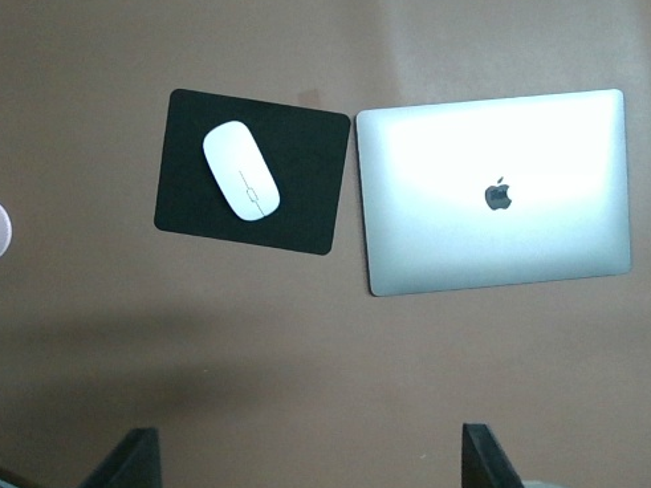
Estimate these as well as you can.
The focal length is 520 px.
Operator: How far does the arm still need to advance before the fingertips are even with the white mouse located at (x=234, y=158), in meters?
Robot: 0.411 m ahead.
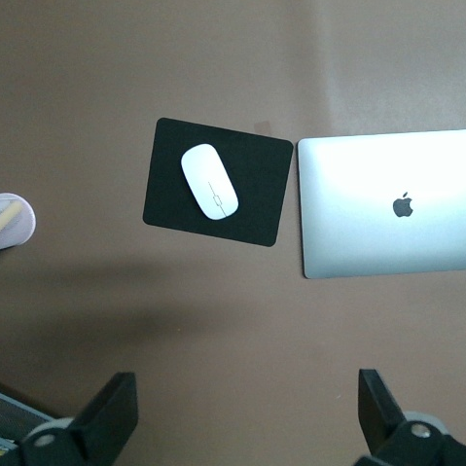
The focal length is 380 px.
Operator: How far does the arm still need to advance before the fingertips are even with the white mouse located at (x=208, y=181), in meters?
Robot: 0.393 m ahead.
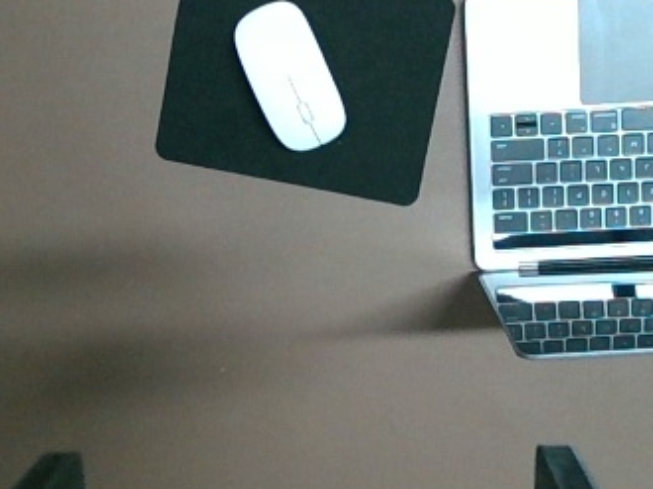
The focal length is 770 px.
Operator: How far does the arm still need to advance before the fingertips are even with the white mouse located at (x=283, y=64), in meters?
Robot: 0.410 m ahead.
